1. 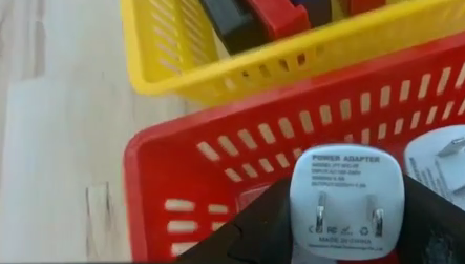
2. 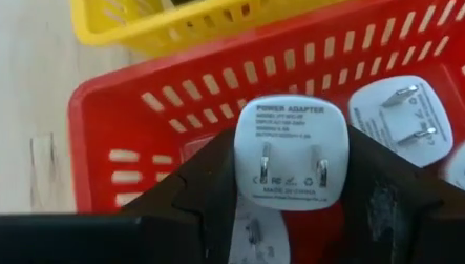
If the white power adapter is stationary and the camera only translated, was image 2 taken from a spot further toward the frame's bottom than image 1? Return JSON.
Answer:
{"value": "yes"}
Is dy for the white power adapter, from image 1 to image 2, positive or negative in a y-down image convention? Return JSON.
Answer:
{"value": "negative"}
